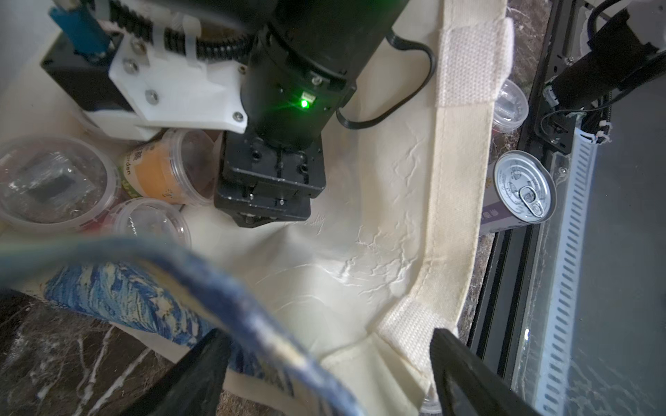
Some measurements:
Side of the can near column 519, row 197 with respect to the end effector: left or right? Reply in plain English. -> The side of the gripper that the can near column 519, row 197 is on is the right.
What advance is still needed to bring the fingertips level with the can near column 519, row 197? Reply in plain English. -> Projected onto the approach axis, the distance from the fingertips to the can near column 519, row 197 comes to 6.1 inches.
